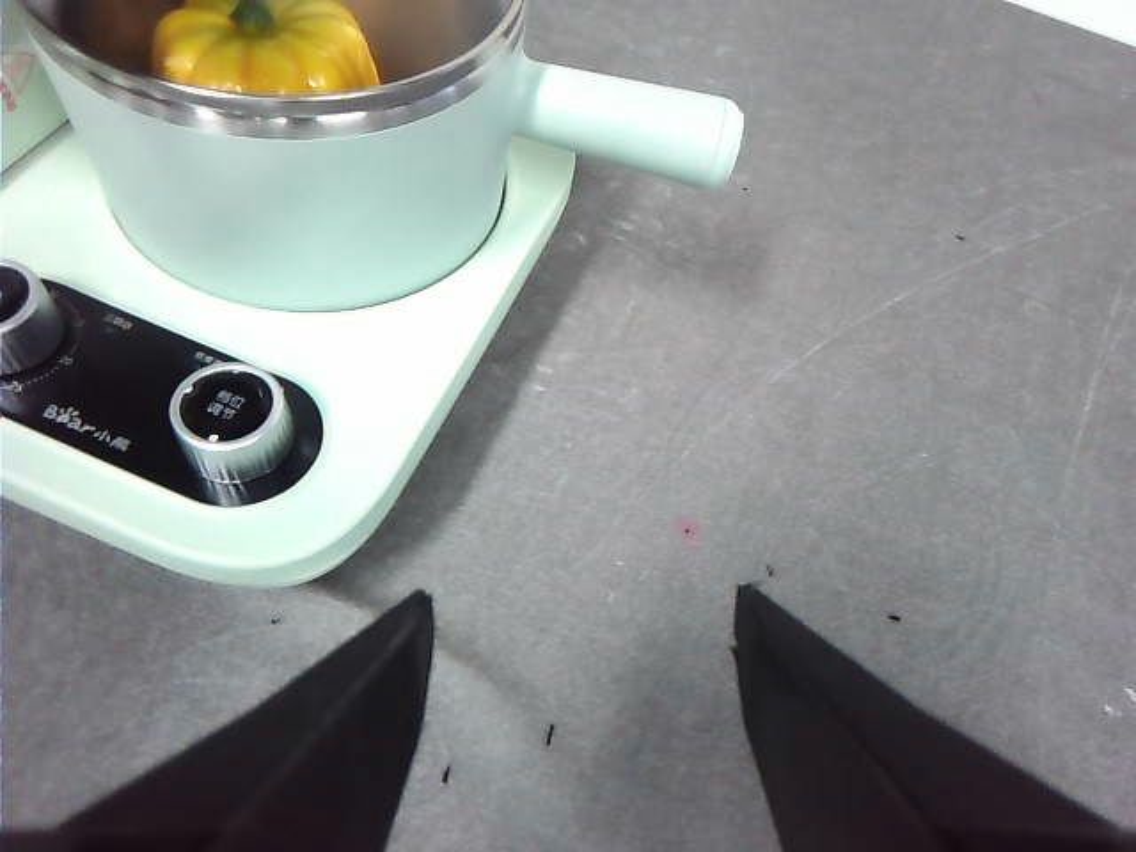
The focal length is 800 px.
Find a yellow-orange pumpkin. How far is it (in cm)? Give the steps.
Pixel: (268, 45)
Opposite edges: (151, 47), (368, 47)
Apparent size = 368 - 151 = 217 px
Actual size ≈ 7.6 cm
Distance from the camera = focal length * actual size / apparent size = 800 * 7.6 / 217 = 28.0 cm
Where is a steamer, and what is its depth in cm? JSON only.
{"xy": [300, 215], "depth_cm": 25.4}
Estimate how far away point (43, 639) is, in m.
0.271
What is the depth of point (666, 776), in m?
0.283
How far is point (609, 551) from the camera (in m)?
0.325
